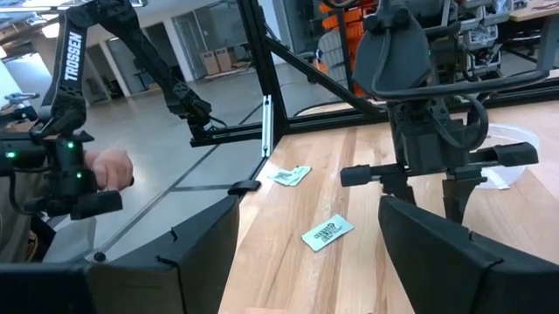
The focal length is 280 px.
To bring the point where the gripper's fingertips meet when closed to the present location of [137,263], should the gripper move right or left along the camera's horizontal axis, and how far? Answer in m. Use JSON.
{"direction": "left", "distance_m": 0.039}

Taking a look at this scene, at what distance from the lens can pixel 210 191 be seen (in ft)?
7.134

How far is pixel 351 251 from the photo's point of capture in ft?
1.064

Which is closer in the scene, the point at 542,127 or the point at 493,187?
the point at 493,187

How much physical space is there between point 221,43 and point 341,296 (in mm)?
5062

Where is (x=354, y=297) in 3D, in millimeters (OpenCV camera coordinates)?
(71, 135, 273)

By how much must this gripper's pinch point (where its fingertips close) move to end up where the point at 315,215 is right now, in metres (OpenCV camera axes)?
(0.039, 0.061, 0.290)

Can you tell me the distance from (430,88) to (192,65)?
522.4 centimetres

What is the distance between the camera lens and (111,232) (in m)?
1.999

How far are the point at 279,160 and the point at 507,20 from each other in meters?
1.880

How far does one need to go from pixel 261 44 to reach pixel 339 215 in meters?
0.406

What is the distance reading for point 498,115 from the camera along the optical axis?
51.6cm

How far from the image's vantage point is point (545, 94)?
0.516m

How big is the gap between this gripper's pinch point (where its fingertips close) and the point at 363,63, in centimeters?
18.2

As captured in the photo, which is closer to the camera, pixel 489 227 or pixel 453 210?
pixel 453 210

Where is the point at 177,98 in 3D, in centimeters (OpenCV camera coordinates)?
(-25.3, -14.7, 69.7)

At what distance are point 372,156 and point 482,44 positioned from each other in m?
1.759

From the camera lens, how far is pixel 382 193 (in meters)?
0.404

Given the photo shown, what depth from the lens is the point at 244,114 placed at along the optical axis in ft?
10.174

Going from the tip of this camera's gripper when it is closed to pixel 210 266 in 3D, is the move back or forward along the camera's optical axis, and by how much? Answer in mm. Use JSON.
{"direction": "back", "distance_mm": 33}

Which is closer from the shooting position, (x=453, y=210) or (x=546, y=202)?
(x=453, y=210)

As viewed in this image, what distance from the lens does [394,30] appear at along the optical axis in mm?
236

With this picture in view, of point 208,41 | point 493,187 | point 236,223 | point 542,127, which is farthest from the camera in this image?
point 208,41

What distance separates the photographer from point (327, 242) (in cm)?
34.7

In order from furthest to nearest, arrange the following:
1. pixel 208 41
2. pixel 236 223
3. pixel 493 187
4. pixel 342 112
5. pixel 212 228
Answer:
pixel 208 41, pixel 342 112, pixel 493 187, pixel 236 223, pixel 212 228

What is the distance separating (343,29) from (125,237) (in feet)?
7.513

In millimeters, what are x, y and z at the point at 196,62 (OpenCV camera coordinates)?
(-1448, -1671, 4905)
